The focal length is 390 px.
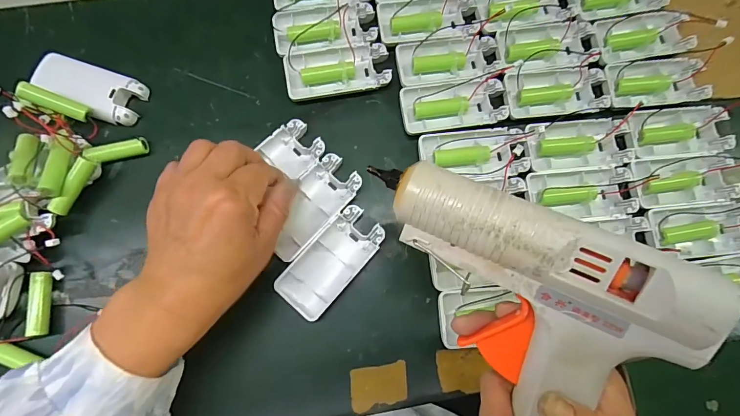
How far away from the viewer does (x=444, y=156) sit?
1.115ft

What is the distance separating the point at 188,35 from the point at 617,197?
42.1 cm

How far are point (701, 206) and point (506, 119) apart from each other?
0.597 feet

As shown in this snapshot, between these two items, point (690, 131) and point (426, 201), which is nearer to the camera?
point (426, 201)

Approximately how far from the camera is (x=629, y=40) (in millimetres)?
362

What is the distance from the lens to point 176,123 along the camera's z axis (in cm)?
35.1

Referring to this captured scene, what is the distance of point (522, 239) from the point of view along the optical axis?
0.654 ft

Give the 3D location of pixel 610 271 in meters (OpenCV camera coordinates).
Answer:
(0.120, 0.032, 0.194)

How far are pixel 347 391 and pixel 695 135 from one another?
0.384 metres

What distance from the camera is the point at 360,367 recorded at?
317mm

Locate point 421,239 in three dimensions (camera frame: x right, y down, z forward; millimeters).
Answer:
(30, 18, 227)

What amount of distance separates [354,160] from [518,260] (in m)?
0.187

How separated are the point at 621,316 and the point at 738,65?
33.9 centimetres

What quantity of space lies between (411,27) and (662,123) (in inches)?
9.57

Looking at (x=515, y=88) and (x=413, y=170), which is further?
(x=515, y=88)

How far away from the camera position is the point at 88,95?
1.105ft

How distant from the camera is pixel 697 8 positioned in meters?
0.386

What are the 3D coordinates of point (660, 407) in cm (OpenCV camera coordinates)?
(73.3, 50.5, 98.2)

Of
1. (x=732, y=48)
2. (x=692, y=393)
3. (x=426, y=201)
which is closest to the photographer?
(x=426, y=201)

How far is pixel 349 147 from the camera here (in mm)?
353

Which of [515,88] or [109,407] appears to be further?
[515,88]

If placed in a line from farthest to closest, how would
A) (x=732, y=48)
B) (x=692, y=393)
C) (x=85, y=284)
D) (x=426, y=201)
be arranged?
(x=692, y=393), (x=732, y=48), (x=85, y=284), (x=426, y=201)

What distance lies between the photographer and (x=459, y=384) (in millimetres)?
308
